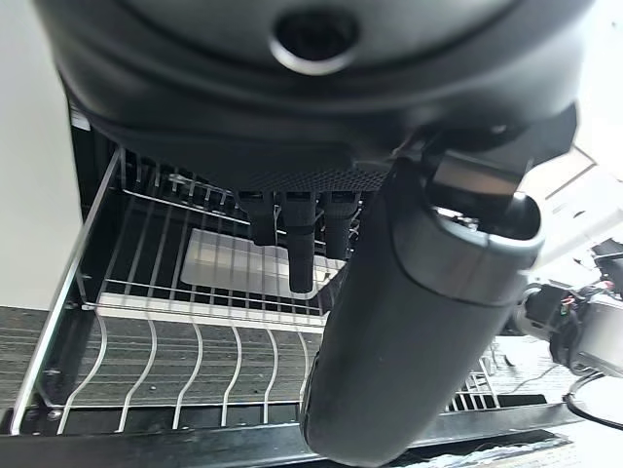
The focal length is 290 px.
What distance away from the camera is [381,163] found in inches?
2.59

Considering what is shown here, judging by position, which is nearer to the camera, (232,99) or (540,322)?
(232,99)

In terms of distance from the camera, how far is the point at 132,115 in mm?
57

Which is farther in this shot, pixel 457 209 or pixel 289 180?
pixel 289 180

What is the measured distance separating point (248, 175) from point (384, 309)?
0.155 feet

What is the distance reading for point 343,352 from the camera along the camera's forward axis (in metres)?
0.077

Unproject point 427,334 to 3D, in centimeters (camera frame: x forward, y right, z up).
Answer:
(6.4, 2.2, -2.0)

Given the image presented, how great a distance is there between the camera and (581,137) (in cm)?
37.1

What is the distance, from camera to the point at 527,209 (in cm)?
6.1

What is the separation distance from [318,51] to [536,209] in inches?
2.04

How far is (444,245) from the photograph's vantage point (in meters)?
0.055

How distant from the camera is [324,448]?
0.092m

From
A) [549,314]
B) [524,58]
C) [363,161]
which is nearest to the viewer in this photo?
[524,58]

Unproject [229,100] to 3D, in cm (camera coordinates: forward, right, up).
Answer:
(5.3, -1.7, 2.6)

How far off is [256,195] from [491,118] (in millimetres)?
83

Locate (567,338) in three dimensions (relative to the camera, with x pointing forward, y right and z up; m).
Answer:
(0.308, 0.254, -0.099)

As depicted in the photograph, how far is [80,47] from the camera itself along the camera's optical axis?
0.152ft

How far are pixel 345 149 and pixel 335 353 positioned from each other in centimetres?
5.2

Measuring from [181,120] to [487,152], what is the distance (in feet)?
0.192

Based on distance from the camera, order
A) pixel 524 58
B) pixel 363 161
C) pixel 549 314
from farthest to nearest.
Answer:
pixel 549 314 → pixel 363 161 → pixel 524 58

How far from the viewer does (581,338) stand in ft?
0.980

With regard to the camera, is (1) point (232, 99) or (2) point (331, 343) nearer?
(1) point (232, 99)

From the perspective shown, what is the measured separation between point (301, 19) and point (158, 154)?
4.3 centimetres
